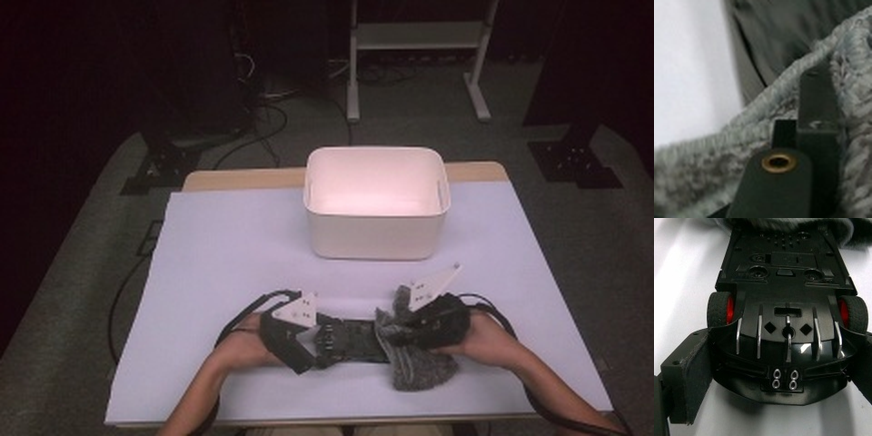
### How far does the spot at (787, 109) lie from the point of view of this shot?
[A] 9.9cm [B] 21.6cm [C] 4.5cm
A

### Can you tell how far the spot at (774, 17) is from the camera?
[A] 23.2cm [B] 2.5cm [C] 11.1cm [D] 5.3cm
C

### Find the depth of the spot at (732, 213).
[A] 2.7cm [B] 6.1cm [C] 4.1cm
B

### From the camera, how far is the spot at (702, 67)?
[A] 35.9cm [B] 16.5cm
B

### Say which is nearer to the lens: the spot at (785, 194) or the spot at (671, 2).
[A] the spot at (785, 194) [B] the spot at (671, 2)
A

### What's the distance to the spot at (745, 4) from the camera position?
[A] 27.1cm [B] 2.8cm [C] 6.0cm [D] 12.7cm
D

